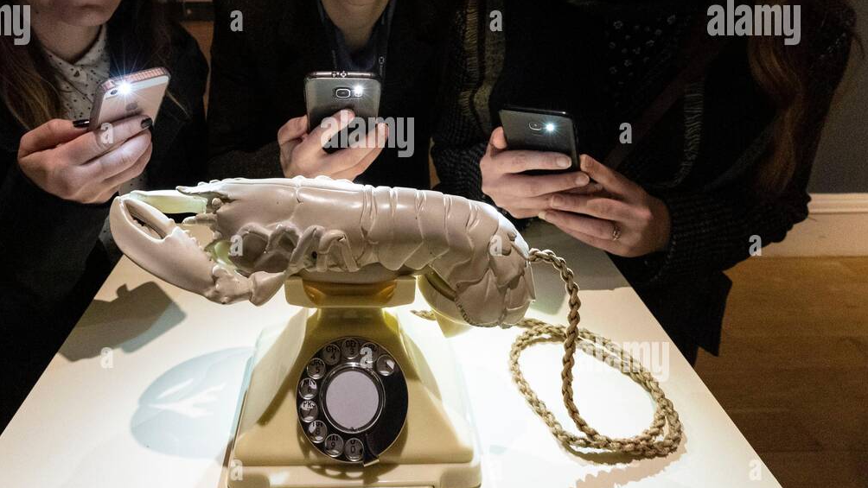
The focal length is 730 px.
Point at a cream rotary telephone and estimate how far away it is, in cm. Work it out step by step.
Location: (362, 280)
Edge pixels: (110, 217), (672, 409)
Apparent size = √((672 − 110)² + (409 − 217)²) = 594 px
Actual size ≈ 44.2 cm
Distance from the camera = focal length × actual size / apparent size = 730 × 44.2 / 594 = 54.3 cm
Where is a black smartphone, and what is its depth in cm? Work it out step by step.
Location: (341, 98)
Edge pixels: (306, 109), (382, 86)
Apparent size = √((382 − 306)² + (109 − 86)²) = 79 px
Actual size ≈ 8.0 cm
Distance from the camera = focal length × actual size / apparent size = 730 × 8.0 / 79 = 73.9 cm
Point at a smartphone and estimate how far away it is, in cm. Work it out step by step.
Location: (540, 134)
Edge pixels: (501, 113), (577, 150)
Apparent size = √((577 − 501)² + (150 − 113)²) = 85 px
Actual size ≈ 8.1 cm
Distance from the camera = focal length × actual size / apparent size = 730 × 8.1 / 85 = 69.6 cm
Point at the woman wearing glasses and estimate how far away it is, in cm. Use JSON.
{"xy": [340, 0], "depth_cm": 82.6}
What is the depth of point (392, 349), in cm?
59.7
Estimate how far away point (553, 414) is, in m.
0.642
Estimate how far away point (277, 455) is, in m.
0.569
